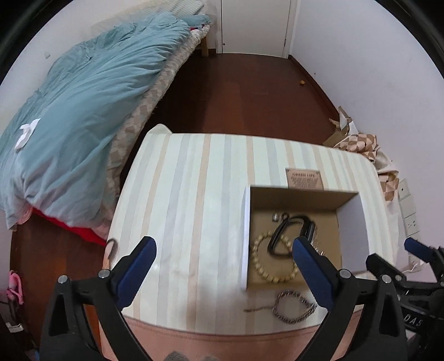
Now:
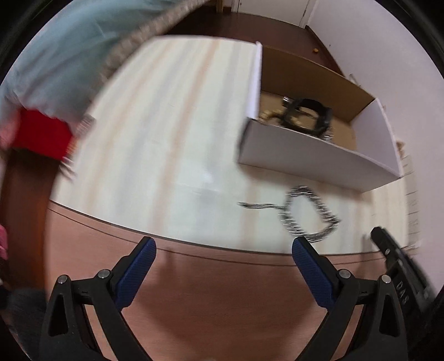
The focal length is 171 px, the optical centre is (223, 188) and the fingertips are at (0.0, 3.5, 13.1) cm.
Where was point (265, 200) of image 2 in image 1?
[260, 305]
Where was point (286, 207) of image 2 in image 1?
[276, 305]
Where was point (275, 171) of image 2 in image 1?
[266, 285]
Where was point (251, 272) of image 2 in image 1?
[254, 345]
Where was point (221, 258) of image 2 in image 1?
[234, 340]
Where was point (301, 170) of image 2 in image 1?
[286, 280]
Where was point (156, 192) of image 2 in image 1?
[184, 307]
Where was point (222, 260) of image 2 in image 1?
[234, 342]
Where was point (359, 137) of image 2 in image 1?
[341, 226]
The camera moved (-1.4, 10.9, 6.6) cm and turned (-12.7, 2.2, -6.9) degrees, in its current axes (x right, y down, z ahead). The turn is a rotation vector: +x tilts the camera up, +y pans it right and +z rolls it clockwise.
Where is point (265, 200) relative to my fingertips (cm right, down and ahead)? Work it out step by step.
In image 1: (260, 305)
Lens distortion: too large to triangulate
Depth: about 15.9 cm
Right of the camera = (x - centre x) * depth / focal length = (265 - 223) * 15.9 / 171 = 3.9 cm
Down from the camera = (y - centre y) * depth / focal length = (200 - 188) * 15.9 / 171 = 1.1 cm
Offset = (right, down, depth) - fingertips = (3.9, 1.1, 15.9) - (0.0, 3.5, 13.1) = (3.9, -2.4, 2.8) cm
Would closing now pinch that exact spot? no
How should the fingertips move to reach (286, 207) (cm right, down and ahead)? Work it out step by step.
In image 1: (276, 305)
Lens distortion: too large to triangulate
Depth: about 15.9 cm
Right of the camera: about 6.2 cm
Down from the camera: about 1.8 cm
Offset = (right, down, depth) - fingertips = (6.2, 1.8, 15.9) - (0.0, 3.5, 13.1) = (6.2, -1.7, 2.8) cm
Would closing now pinch that exact spot? no
